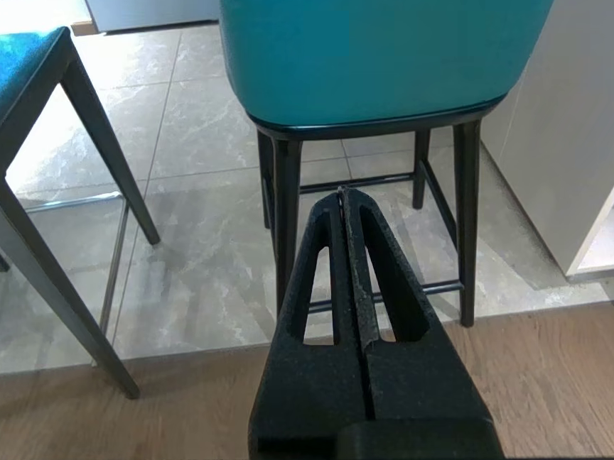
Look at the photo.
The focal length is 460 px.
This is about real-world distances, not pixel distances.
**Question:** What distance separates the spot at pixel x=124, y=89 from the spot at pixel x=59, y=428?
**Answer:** approx. 123.2 centimetres

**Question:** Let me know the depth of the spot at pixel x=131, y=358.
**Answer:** approx. 95.1 centimetres

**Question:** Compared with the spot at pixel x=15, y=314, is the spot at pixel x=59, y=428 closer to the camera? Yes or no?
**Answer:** yes

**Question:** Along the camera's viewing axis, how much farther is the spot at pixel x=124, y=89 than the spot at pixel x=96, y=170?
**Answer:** approx. 30.5 centimetres

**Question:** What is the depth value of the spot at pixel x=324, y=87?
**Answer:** approx. 50.4 centimetres

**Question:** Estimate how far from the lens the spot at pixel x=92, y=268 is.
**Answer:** approx. 111.7 centimetres

